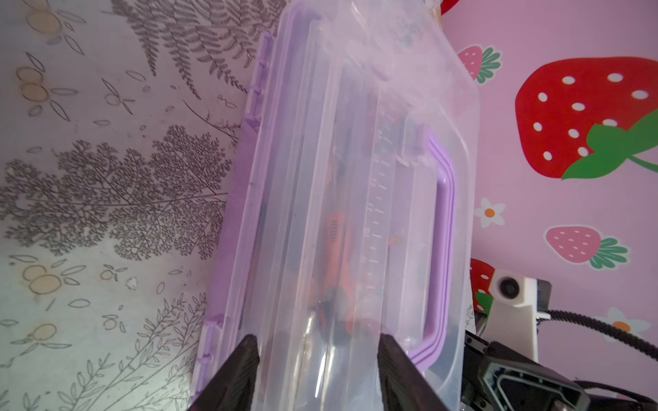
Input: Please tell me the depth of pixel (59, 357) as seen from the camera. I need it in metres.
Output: 0.13 metres
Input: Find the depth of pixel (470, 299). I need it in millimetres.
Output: 512 millimetres
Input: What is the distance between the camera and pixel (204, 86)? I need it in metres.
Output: 0.17 metres
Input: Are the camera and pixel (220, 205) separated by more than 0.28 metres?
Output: nope
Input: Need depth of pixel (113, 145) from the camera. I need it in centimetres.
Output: 14 centimetres
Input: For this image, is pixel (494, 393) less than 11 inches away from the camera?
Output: yep
